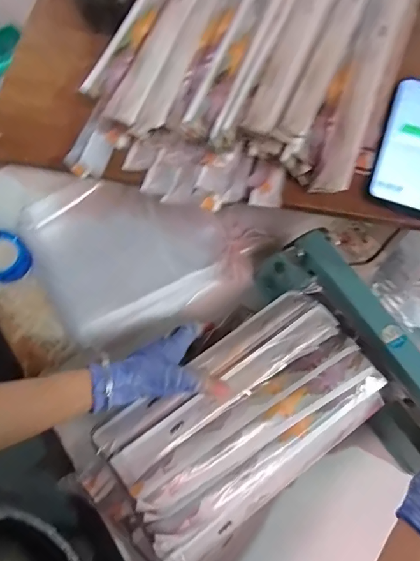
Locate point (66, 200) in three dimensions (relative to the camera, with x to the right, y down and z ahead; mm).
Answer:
(-196, -107, 566)

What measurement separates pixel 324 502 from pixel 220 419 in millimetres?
212

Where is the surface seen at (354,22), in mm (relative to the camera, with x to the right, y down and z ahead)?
(157, -279, 480)

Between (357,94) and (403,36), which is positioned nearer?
(357,94)

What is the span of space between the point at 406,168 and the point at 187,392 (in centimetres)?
32.2

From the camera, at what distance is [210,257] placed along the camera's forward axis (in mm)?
572

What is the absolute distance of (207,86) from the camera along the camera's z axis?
42.0 centimetres

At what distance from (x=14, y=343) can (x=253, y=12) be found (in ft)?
1.565

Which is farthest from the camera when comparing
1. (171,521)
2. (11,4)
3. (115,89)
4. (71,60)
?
(11,4)

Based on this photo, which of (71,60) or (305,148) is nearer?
(305,148)

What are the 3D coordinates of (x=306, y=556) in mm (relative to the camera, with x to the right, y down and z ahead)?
(116, 332, 476)

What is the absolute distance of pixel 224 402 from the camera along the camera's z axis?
0.406m

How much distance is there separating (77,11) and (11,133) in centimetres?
15.2

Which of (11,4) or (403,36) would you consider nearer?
(403,36)

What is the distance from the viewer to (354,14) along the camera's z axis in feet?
1.582

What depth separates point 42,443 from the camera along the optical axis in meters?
0.489

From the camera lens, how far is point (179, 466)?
38.2cm

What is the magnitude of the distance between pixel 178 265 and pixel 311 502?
354mm

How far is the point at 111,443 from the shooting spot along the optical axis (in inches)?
15.37

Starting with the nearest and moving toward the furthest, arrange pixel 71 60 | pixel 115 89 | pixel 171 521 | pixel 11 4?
pixel 171 521 → pixel 115 89 → pixel 71 60 → pixel 11 4

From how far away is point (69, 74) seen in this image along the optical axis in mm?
489

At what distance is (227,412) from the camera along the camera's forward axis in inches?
15.80

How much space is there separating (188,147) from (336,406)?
0.304 metres
